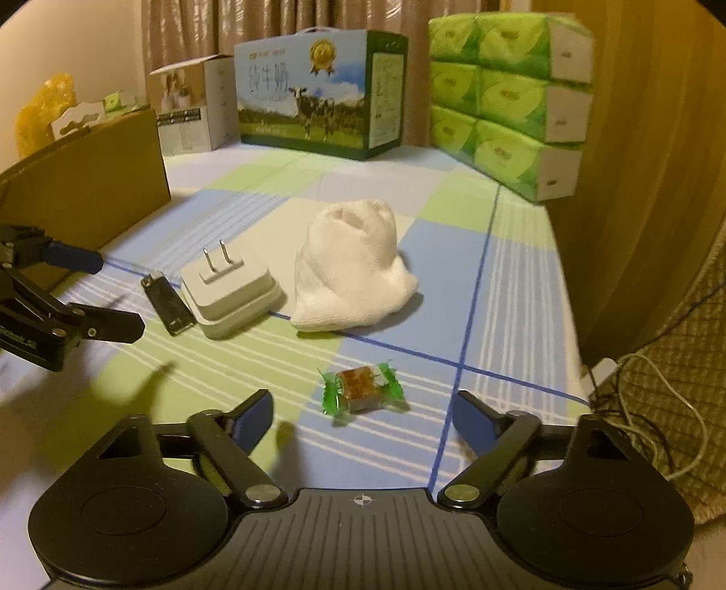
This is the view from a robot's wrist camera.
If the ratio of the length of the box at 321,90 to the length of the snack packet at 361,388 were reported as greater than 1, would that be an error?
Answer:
no
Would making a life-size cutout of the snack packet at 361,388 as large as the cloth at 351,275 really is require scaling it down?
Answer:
no
